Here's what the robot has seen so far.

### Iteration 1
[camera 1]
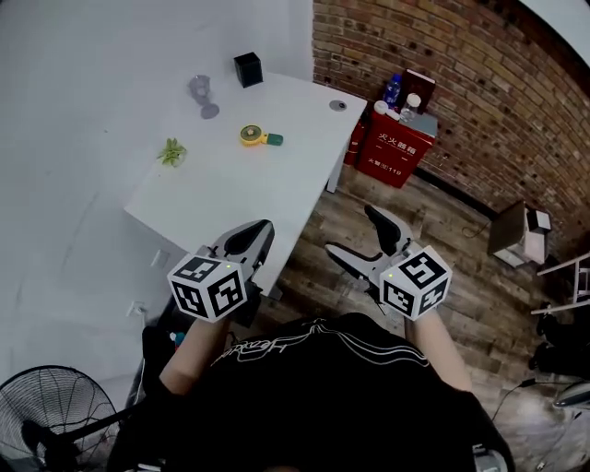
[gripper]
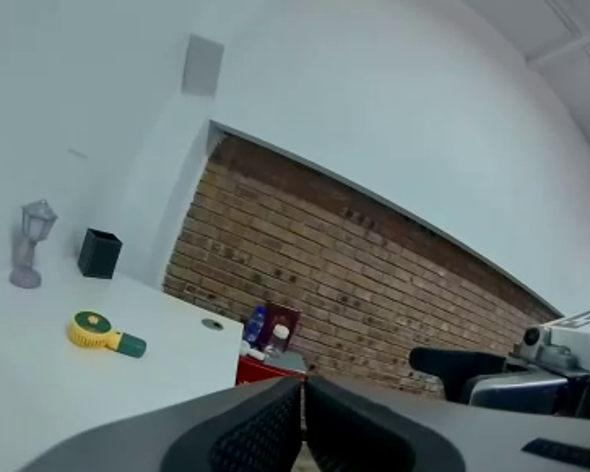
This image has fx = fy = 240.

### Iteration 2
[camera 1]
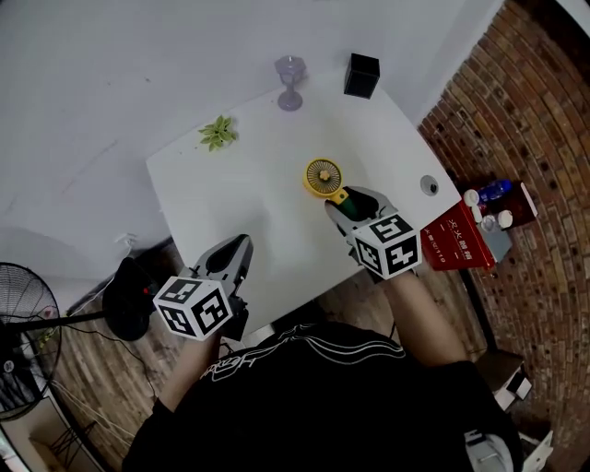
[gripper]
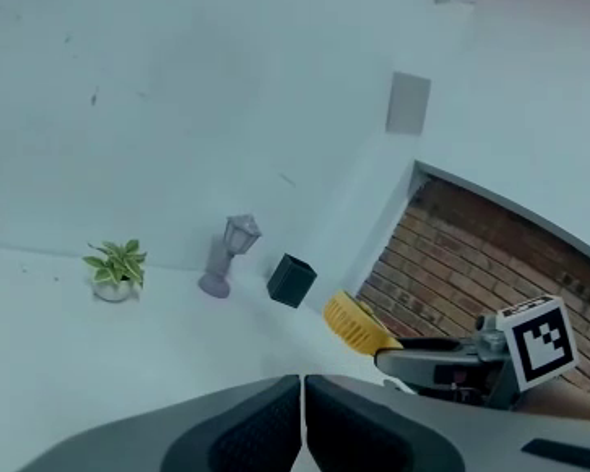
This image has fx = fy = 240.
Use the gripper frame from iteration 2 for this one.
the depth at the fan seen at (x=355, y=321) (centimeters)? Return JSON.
{"result_cm": 25.0}
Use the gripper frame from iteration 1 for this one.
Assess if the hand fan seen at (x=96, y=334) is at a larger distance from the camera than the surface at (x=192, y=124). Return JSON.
{"result": false}
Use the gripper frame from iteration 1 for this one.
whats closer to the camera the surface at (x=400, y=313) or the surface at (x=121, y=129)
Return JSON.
{"result": "surface at (x=121, y=129)"}
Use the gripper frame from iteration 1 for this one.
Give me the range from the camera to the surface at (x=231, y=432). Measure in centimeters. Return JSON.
{"result_cm": 5.5}
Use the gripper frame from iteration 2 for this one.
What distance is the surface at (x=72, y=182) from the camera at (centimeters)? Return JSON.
{"result_cm": 29.7}
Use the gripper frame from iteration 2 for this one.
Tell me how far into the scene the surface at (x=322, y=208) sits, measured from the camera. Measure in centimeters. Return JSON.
{"result_cm": 84.7}
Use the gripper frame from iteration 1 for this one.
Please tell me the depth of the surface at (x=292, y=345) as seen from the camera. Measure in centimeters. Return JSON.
{"result_cm": 116.6}
